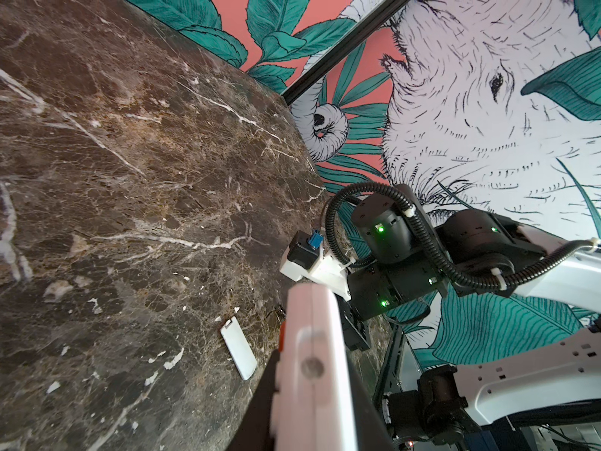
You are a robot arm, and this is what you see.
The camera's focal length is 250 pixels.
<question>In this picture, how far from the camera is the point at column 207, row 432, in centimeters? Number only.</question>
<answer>23.1</answer>
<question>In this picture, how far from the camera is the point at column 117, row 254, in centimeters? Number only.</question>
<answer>23.0</answer>
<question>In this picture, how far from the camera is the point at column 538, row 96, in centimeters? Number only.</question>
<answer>54.4</answer>
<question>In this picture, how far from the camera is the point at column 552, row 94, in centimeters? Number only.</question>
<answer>53.3</answer>
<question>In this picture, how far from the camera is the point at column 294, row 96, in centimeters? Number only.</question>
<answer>80.6</answer>
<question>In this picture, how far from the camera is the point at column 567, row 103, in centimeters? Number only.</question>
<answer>52.3</answer>
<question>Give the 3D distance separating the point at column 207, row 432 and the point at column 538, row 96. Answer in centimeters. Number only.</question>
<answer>82.2</answer>
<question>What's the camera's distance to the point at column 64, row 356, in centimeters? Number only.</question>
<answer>18.0</answer>
